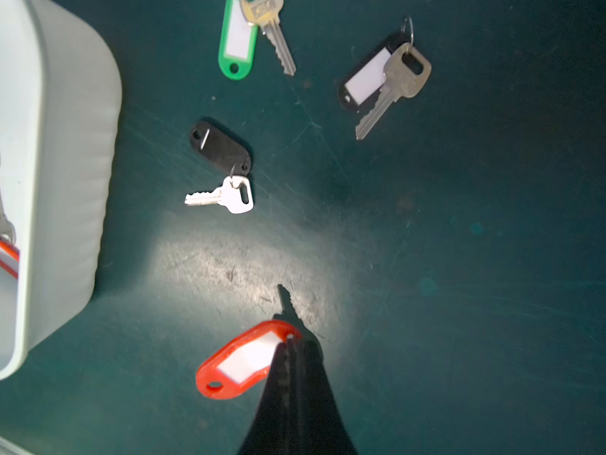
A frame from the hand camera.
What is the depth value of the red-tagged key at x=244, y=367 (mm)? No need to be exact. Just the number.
159
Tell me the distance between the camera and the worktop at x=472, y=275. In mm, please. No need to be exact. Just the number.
175
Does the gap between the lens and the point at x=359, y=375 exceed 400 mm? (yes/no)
no
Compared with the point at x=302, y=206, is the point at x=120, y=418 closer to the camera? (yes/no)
no
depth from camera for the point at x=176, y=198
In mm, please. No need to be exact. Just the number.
185
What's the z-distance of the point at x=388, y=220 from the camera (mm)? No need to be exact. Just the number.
172
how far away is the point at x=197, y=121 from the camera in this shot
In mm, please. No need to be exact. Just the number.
169
